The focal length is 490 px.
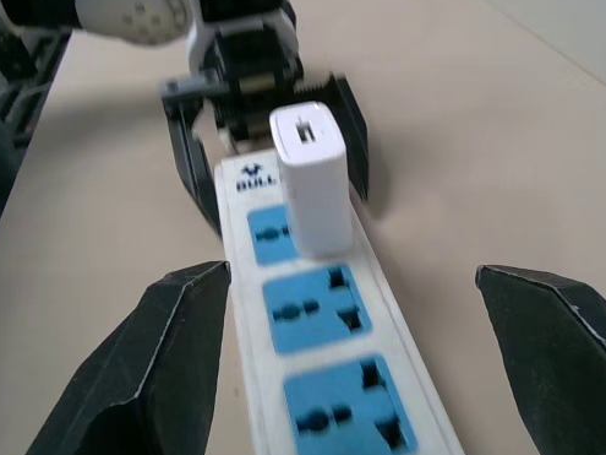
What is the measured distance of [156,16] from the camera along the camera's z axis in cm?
29.9

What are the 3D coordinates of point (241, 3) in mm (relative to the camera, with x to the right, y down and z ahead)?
(-27, -101, 218)

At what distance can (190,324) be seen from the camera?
0.075 m

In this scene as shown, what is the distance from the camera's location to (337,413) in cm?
13.7

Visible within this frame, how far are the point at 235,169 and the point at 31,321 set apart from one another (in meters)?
0.110

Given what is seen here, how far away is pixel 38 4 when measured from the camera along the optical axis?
0.962 feet

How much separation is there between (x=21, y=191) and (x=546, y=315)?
0.289m

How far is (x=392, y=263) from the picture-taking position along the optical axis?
214 mm

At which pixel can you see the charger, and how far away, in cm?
(311,180), 15.9 cm

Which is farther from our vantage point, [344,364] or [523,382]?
[344,364]

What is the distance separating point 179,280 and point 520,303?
0.199ft

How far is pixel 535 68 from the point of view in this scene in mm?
326

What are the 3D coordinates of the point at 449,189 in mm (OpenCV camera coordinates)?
(74, -19, 243)

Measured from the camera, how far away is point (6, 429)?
0.176 meters

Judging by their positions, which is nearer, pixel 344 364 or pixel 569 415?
pixel 569 415

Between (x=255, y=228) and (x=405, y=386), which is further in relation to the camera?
(x=255, y=228)

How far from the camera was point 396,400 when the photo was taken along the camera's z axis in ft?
0.445

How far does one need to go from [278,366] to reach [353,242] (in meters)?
0.056
